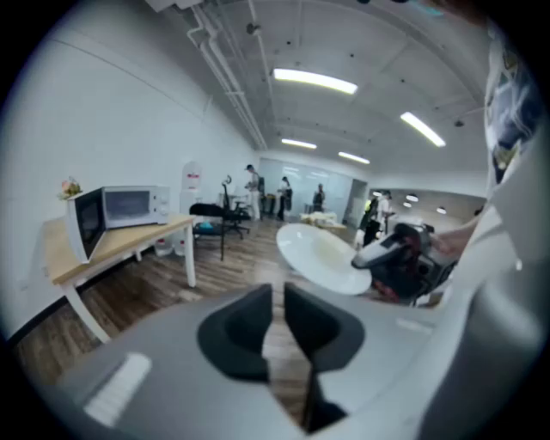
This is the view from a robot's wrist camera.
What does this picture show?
A fisheye view of a large room where a gripper is in the foreground, a white plate is held up nearby, an open microwave sits on a wooden table, and people stand in the background.
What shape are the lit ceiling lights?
Long rectangles
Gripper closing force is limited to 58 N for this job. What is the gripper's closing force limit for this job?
The closing force limit is 58 N.
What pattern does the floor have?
Wood-grain planks
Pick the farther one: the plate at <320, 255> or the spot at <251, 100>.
the spot at <251, 100>
